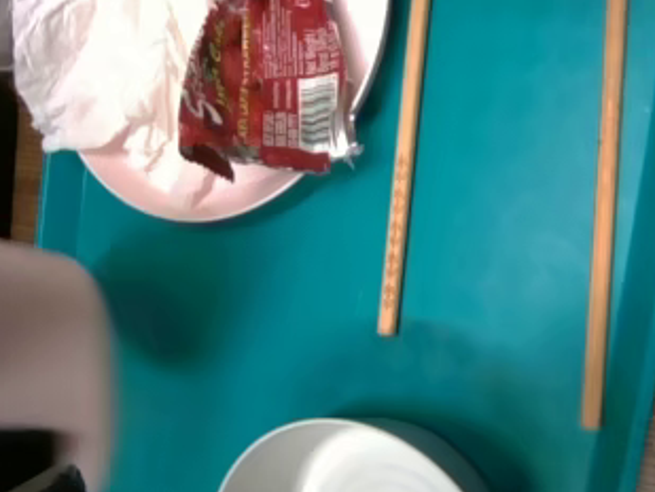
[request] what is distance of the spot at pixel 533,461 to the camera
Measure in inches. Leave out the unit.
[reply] 10.0
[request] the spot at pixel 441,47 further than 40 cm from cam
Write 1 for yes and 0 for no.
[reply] 0
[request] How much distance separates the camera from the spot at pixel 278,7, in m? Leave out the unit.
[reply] 0.282
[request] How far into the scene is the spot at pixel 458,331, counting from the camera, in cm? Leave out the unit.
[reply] 26.9
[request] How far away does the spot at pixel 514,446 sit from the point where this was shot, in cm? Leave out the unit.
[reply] 25.9
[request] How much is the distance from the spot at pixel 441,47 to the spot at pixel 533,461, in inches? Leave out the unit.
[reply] 6.5
